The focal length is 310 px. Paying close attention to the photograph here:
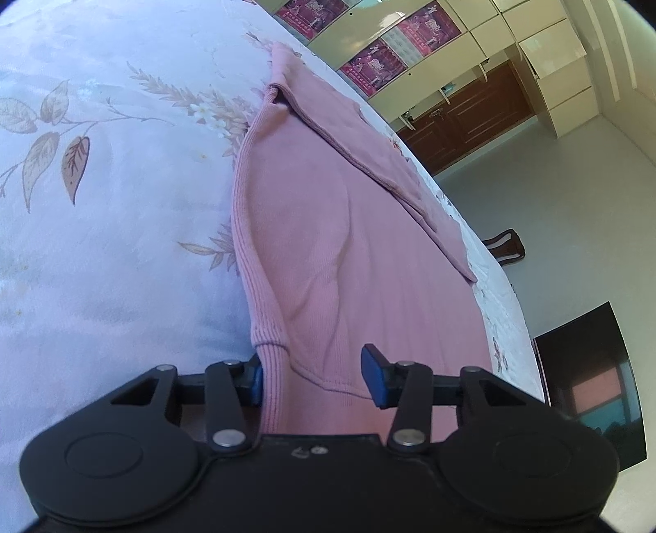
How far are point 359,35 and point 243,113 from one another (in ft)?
8.218

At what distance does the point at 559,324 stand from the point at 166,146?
272.7 cm

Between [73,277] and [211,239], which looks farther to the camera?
[211,239]

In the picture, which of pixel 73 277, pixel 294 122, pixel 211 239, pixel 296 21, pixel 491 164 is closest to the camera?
pixel 73 277

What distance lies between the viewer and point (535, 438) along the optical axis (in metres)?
0.050

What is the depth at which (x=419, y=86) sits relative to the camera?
88.40 inches

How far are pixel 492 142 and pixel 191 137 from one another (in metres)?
3.974

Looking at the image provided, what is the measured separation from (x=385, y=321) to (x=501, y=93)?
144.82 inches

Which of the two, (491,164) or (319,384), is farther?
(491,164)

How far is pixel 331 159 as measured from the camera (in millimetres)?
307

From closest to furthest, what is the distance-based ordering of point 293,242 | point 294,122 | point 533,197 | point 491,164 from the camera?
1. point 293,242
2. point 294,122
3. point 533,197
4. point 491,164

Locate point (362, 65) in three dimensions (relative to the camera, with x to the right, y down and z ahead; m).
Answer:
(0.352, -1.796, 2.111)

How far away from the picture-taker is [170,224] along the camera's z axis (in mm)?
131

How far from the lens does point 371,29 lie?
6.009 feet

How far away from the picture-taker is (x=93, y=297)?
9.1 centimetres

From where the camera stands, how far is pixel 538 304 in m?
2.120

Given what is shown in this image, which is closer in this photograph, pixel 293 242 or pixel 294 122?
pixel 293 242

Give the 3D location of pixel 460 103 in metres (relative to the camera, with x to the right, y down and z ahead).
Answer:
(1.544, -1.922, 2.710)

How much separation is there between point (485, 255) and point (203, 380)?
3.155 ft

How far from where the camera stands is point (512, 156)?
2843mm

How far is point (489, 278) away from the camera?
2.474 ft

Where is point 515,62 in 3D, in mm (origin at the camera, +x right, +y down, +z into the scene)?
(2017, -2227, 2065)

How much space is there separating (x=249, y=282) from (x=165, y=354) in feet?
0.176
